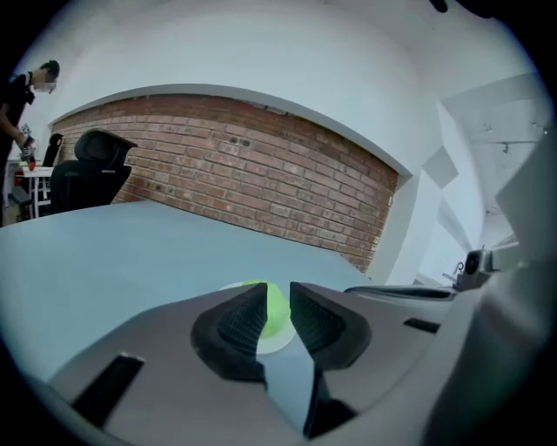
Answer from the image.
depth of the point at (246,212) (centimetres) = 67.3
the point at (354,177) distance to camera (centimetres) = 70.3
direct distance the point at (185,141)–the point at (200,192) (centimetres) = 31.0
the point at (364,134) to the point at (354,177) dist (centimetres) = 25.1
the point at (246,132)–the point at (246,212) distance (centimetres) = 42.1
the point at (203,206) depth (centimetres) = 64.1
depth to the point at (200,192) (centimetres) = 62.8
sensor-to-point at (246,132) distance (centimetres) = 60.1
